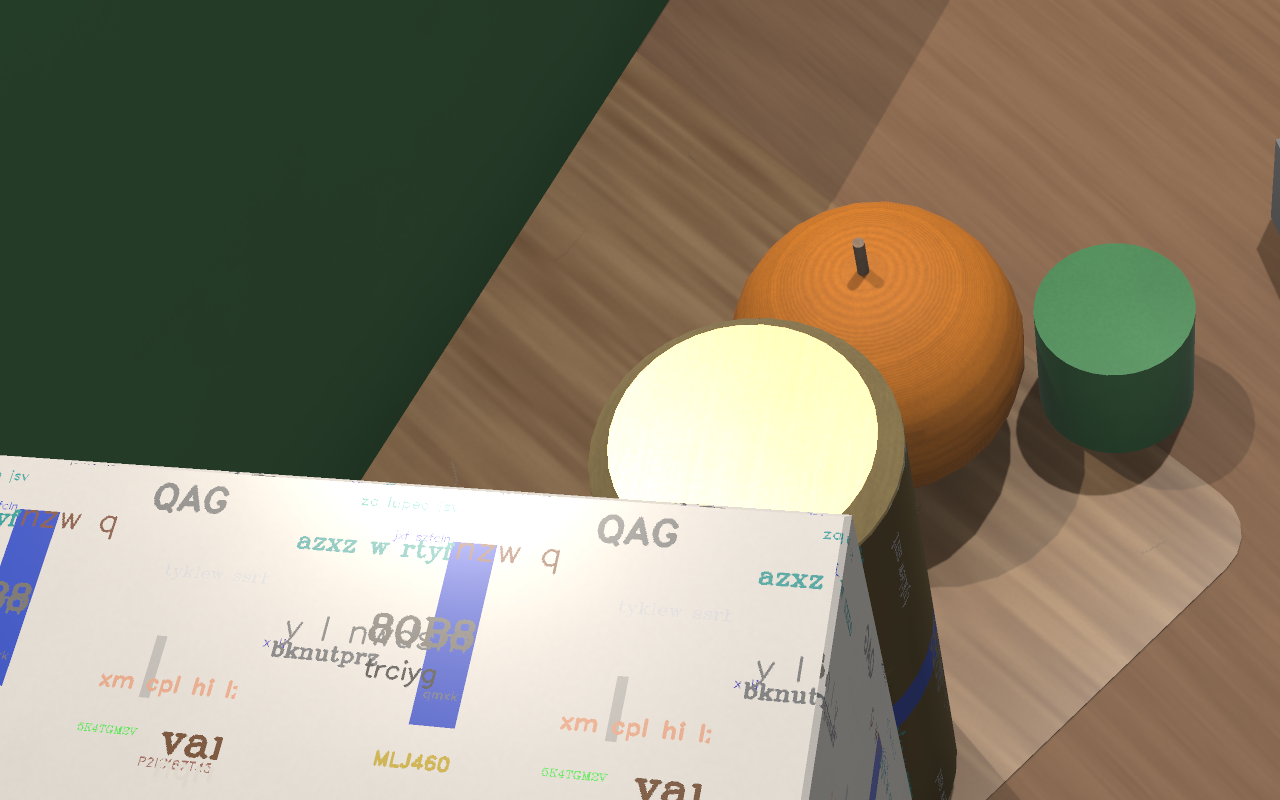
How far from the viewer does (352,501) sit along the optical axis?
323mm

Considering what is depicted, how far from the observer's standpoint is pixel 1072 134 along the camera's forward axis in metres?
0.596

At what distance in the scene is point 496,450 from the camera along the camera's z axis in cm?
57.6

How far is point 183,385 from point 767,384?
0.143m

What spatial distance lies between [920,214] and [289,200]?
133 mm

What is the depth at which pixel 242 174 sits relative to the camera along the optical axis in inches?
19.44

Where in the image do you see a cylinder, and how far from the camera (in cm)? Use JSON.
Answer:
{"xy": [1115, 347], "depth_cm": 52.4}

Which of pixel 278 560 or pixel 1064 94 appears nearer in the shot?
pixel 278 560

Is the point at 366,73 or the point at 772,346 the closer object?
the point at 772,346

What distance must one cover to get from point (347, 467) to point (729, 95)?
0.138 m

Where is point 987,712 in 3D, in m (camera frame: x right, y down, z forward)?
(0.073, 0.066, 0.520)

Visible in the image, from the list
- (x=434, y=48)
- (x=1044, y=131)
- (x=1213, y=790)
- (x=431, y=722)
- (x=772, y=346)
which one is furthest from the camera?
(x=1044, y=131)

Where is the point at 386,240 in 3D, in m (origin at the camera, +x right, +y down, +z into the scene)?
(-0.057, -0.036, 0.553)

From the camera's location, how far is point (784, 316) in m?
0.516

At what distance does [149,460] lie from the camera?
0.498 metres

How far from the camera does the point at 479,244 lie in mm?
592

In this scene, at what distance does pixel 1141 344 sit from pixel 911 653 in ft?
0.373

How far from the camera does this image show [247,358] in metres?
0.518
